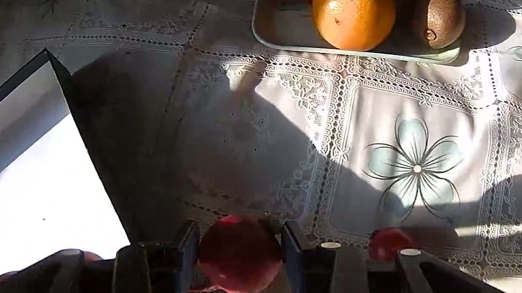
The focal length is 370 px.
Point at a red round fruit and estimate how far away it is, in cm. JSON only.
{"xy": [239, 254], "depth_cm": 12.4}
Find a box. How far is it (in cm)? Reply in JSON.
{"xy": [3, 112], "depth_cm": 27.8}
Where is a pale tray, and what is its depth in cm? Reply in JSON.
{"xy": [283, 29], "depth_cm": 30.5}
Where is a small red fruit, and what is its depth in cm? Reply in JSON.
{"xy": [390, 242], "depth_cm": 20.7}
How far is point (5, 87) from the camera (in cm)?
26.3
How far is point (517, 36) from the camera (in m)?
0.26
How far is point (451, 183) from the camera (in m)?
0.23
